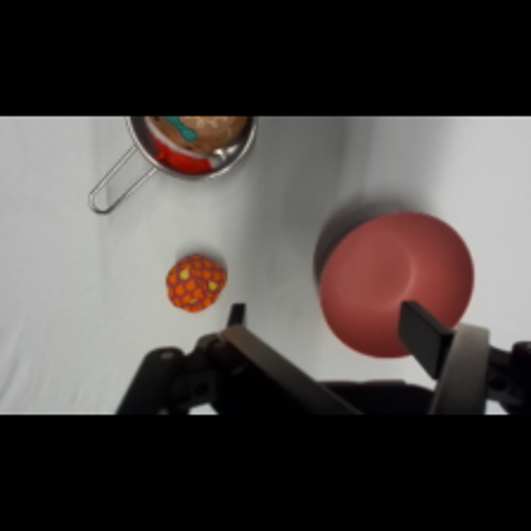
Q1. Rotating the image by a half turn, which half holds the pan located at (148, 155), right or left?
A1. right

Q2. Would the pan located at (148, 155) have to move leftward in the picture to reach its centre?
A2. no

